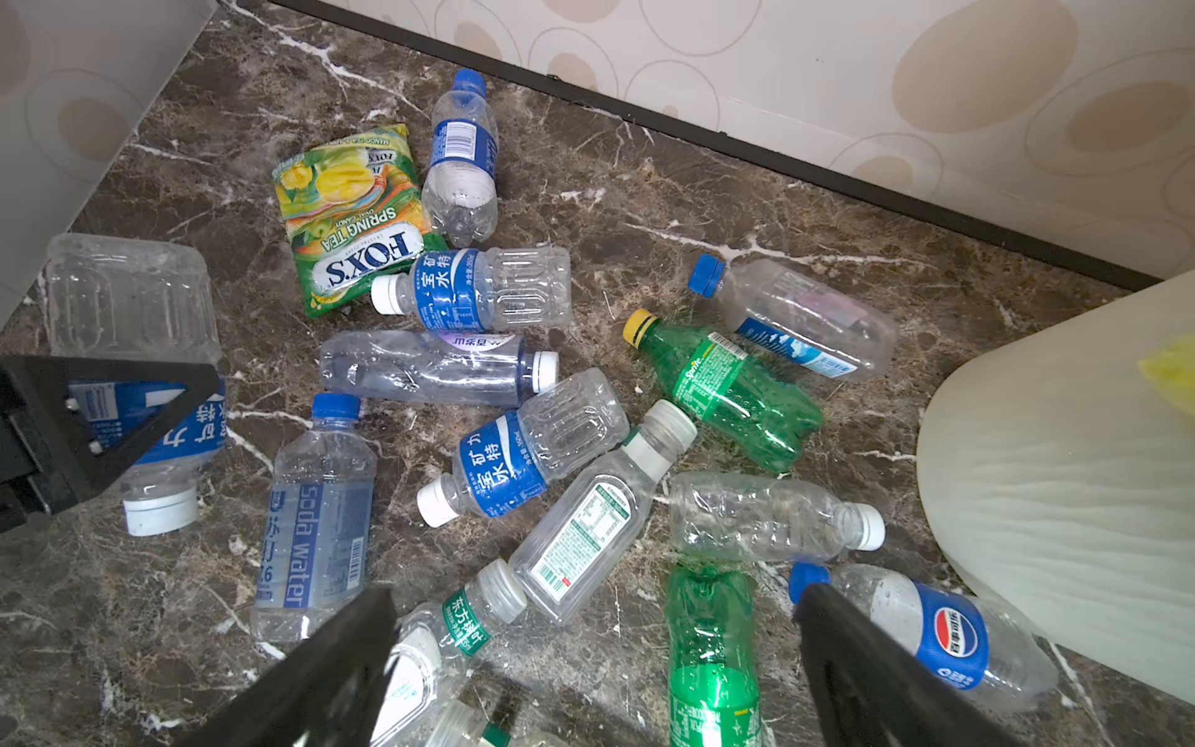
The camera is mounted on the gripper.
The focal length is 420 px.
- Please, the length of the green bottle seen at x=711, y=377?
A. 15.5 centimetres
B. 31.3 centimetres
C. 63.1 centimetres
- A
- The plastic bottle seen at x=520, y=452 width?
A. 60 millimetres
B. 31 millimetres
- A
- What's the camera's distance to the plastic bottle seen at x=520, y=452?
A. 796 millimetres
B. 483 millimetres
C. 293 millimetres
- C
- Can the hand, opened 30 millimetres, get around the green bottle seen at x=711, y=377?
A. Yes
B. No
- B
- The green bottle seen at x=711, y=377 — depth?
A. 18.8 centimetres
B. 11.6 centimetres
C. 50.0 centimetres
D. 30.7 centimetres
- D
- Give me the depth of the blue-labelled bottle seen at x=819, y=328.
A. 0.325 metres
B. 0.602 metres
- A
